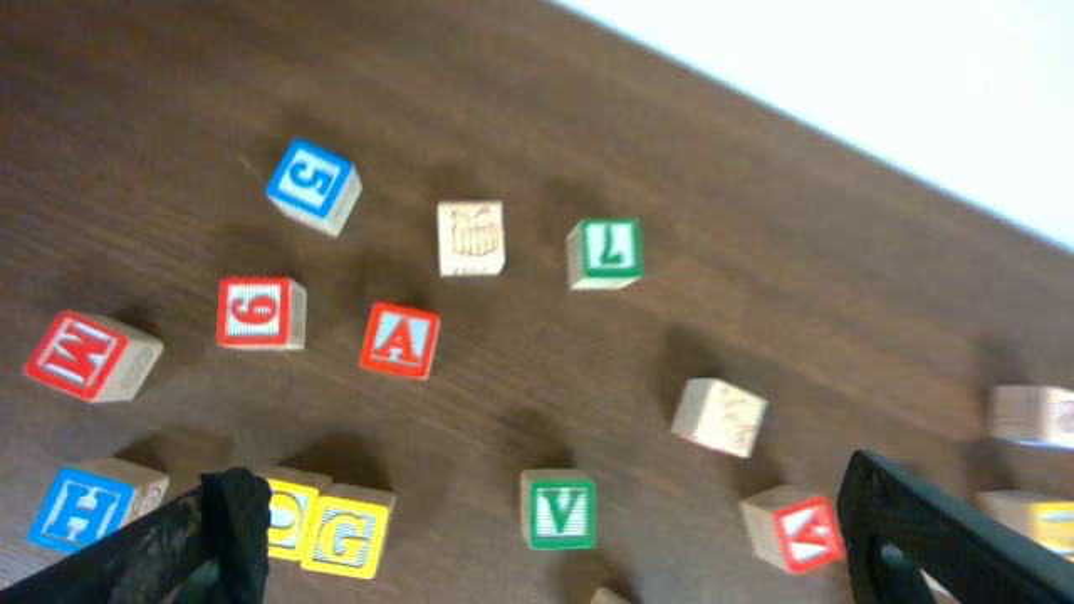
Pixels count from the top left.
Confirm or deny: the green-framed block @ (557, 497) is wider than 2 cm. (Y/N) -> Y
